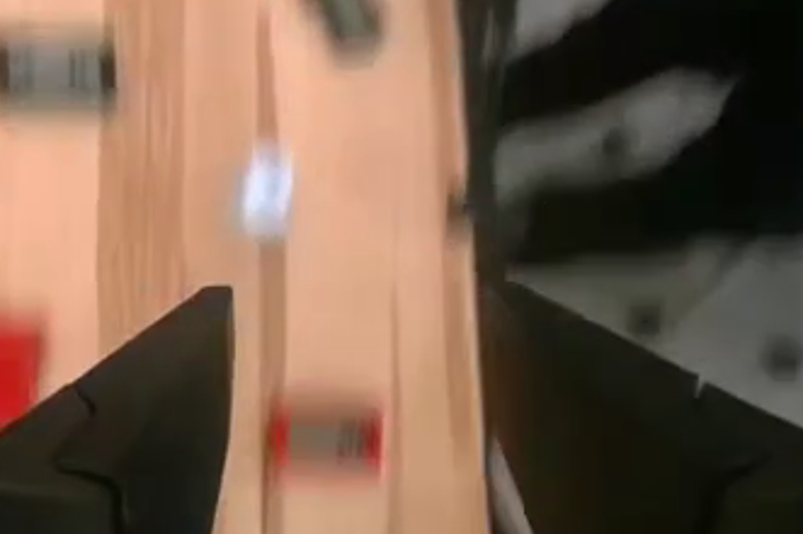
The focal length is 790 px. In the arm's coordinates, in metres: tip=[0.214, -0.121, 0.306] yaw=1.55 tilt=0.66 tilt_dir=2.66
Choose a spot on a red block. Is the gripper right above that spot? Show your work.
Red block: pixel (1, 375)
Where the gripper would land: (114, 356)
Offset right in the picture ≈ -0.056 m
Offset up in the picture ≈ -0.009 m
Picture right, in the arm's axes = (cos(yaw), sin(yaw)) = (cos(1.55), sin(1.55)) = (0.021, 1.000)
Picture up, in the arm's axes = (-sin(yaw), cos(yaw)) = (-1.000, 0.021)
Move = offset right × picture right + offset up × picture up = -0.056 × (0.021, 1.000) + (-0.009) × (-1.000, 0.021) = (0.008, -0.056) m
Target = tip + move = (0.214, -0.121) + (0.008, -0.056) = (0.222, -0.177) m
Length of the move = √(0.008² + (-0.056)²) = 0.057 m
Lined up (within 0.02 m)? 0.057 ≥ 0.02, so no
